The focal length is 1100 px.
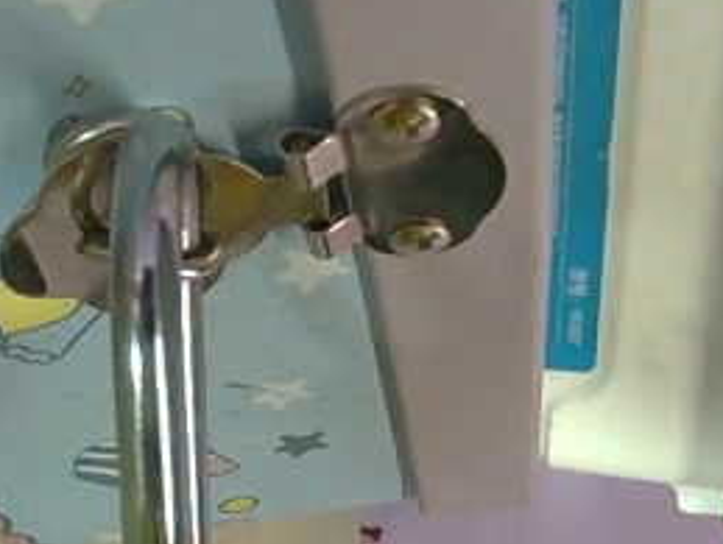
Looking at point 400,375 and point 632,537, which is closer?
point 400,375

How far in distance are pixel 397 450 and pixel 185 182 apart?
0.066 m

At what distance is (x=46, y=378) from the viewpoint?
4.30 inches

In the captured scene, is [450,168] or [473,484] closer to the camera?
[450,168]

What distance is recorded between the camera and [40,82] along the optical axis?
74 millimetres

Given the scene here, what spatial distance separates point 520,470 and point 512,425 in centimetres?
1.2

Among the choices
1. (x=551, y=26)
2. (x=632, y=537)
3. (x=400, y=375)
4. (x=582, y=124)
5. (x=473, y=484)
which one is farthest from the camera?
(x=632, y=537)

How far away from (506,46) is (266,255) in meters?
0.030

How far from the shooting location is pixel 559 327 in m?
0.358

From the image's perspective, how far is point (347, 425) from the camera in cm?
12.6

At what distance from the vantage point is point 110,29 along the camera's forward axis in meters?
0.071

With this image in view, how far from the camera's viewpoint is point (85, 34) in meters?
0.071

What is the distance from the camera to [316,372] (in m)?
0.115

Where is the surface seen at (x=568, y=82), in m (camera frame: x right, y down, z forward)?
(0.053, -0.049, 0.307)

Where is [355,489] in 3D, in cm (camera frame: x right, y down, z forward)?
(-0.1, 2.8, 14.2)

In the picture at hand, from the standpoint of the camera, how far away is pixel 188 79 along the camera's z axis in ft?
0.246

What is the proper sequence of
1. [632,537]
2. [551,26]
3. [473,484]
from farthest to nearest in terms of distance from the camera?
[632,537] > [473,484] > [551,26]

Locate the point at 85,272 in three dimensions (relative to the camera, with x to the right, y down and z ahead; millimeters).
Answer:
(-22, 0, 84)

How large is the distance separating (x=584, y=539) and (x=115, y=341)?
708 millimetres

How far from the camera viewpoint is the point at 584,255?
339 mm

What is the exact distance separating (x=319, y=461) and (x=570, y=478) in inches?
25.76

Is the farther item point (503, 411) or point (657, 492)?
point (657, 492)

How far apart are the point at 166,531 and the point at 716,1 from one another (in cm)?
24.9
